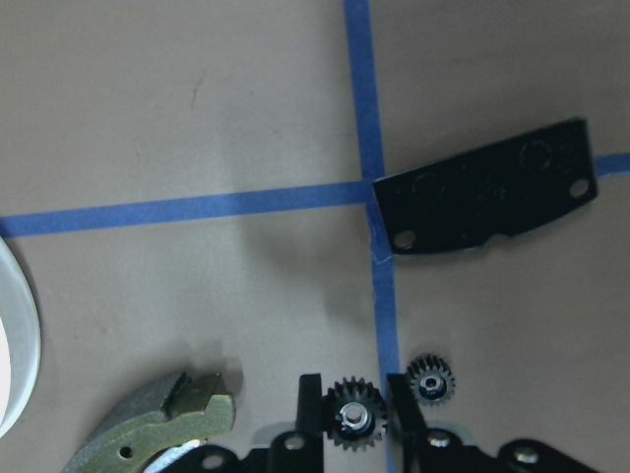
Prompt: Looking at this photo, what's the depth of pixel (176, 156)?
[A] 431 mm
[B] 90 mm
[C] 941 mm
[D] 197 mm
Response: D

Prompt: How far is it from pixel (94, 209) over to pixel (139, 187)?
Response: 23 mm

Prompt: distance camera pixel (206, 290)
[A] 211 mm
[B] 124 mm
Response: A

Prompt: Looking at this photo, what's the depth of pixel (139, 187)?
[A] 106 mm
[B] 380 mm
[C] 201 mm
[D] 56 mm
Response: C

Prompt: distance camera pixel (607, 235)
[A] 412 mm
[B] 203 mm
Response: B

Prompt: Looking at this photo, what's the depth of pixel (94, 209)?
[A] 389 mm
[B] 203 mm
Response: B

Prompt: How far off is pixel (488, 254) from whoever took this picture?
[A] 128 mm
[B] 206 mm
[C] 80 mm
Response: B

